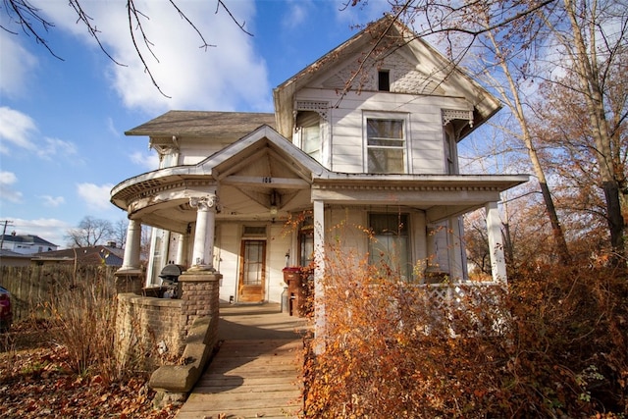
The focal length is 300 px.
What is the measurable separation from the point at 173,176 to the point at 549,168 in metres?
15.5

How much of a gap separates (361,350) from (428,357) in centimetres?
86

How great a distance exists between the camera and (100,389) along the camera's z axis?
5.28 meters

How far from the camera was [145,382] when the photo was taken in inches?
215

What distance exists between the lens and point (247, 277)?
10.3 meters

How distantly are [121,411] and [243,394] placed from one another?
1.91 m

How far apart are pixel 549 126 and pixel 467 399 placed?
14.7 meters

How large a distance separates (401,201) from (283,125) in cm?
518

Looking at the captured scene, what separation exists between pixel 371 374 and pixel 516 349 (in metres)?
2.01

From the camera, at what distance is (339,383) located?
392 centimetres

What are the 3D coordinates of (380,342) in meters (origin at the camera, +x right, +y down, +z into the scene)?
(0.84, 1.68, 3.84)

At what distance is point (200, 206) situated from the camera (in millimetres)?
6273

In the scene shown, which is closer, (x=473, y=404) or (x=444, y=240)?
(x=473, y=404)

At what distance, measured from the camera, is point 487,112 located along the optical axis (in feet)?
29.5

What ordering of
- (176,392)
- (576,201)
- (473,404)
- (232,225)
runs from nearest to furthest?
1. (473,404)
2. (176,392)
3. (232,225)
4. (576,201)

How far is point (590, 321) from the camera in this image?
4605 millimetres

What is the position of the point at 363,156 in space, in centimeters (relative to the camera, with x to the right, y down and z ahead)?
(138, -148, 851)

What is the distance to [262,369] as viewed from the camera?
16.9ft

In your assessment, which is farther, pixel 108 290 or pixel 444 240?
pixel 444 240

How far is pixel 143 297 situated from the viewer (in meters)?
6.08

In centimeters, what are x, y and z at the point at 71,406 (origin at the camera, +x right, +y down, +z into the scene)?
(-383, 311, 480)

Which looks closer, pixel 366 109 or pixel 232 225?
pixel 366 109

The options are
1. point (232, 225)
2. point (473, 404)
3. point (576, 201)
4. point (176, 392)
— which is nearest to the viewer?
point (473, 404)
